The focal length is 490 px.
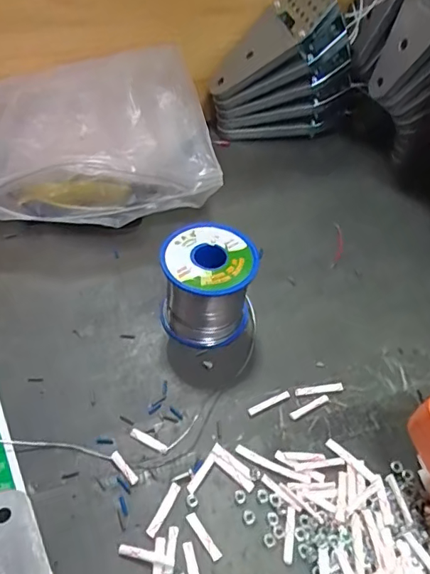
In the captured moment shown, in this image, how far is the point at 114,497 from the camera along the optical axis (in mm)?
282

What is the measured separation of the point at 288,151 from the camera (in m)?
0.54

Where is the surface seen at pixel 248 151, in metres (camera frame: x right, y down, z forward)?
(0.037, -0.151, 0.544)

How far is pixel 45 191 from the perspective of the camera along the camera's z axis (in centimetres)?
41.4

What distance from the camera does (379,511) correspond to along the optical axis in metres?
0.28

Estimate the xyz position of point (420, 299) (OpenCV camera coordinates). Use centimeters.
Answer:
(16.9, 1.0, 40.8)

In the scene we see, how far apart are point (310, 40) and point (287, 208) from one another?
0.16 m

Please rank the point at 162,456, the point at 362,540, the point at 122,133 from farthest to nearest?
the point at 122,133 > the point at 162,456 > the point at 362,540

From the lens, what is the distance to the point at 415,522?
0.28 meters

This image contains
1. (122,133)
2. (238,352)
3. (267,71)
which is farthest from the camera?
(267,71)

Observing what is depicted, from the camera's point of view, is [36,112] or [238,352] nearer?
[238,352]

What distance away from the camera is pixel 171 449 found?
0.992 feet

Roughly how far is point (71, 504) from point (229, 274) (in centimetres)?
16.6

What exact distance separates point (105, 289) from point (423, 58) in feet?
1.15

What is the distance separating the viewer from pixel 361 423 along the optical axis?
1.069ft

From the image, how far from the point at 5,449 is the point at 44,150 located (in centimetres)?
22.7

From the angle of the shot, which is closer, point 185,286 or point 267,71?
point 185,286

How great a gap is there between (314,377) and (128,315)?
14.4 centimetres

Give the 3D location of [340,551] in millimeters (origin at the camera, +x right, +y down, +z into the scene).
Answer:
(68, 143, 268)

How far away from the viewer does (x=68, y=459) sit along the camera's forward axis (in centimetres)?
29.5

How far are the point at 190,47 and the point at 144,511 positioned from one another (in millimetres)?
451

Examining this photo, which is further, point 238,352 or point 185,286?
point 238,352

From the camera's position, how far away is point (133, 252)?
41.6 centimetres
